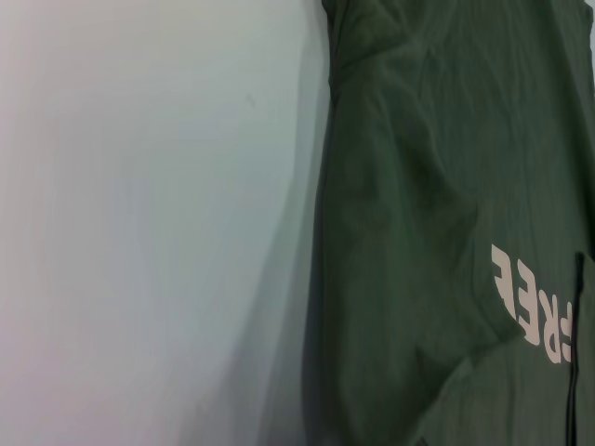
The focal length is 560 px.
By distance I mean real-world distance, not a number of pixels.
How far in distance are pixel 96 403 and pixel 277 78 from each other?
13.9cm

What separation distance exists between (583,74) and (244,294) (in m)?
0.566

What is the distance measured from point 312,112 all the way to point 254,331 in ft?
0.325

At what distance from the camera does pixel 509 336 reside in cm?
31.4

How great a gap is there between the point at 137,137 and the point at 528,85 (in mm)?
387

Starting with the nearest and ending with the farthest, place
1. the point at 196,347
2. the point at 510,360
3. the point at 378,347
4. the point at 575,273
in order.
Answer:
the point at 196,347 < the point at 378,347 < the point at 510,360 < the point at 575,273

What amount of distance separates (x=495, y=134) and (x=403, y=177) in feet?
0.540

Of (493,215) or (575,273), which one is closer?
(493,215)

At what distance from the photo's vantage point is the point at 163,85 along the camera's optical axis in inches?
7.10

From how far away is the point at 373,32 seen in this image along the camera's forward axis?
270mm

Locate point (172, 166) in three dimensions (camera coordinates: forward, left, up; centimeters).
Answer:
(17.7, 3.7, 1.9)

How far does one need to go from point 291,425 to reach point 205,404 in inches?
1.50

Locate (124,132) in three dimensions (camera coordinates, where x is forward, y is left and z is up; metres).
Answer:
(0.166, 0.049, 0.028)

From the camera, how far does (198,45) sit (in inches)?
7.72

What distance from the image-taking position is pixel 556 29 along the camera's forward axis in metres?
0.525

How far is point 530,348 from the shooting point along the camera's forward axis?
1.189 feet

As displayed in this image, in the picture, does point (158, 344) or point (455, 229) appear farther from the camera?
point (455, 229)

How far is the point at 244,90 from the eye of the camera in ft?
0.685

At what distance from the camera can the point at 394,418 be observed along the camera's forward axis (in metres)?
0.212

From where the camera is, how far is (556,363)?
392 mm

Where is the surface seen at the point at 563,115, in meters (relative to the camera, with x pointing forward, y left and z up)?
(0.515, -0.245, 0.101)

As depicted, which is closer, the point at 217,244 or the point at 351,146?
the point at 217,244

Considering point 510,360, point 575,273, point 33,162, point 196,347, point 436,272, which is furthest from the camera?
point 575,273
